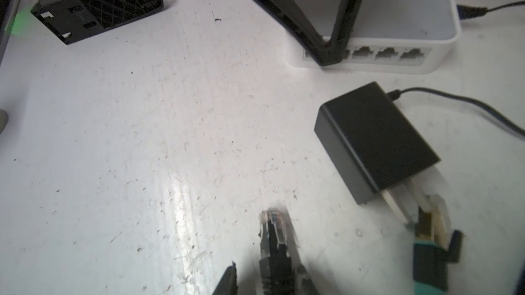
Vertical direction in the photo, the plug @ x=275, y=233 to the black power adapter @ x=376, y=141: up.
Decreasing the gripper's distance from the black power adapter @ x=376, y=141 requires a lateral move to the right.
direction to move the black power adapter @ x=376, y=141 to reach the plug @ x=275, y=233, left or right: left
